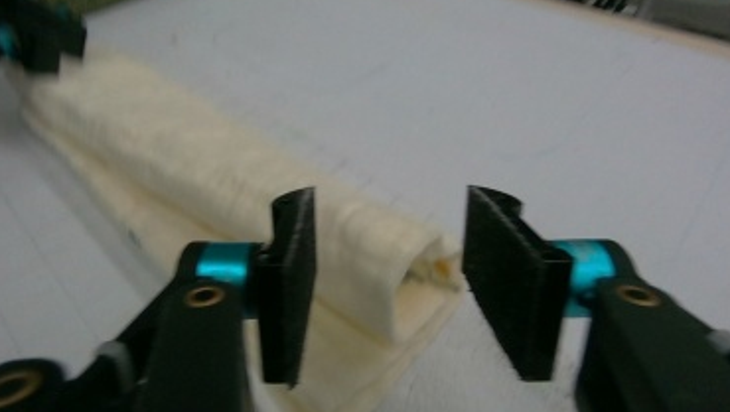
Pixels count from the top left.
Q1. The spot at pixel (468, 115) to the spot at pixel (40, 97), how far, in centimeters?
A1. 26 cm

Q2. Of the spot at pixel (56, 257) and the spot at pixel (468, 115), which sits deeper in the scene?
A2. the spot at pixel (468, 115)

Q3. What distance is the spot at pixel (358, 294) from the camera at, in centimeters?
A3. 15 cm

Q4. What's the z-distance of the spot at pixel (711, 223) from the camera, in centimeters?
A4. 21 cm

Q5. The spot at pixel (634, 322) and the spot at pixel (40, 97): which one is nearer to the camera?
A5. the spot at pixel (634, 322)

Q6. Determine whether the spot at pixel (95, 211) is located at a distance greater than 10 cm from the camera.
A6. yes

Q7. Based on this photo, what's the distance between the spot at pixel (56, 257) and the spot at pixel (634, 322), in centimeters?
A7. 23 cm

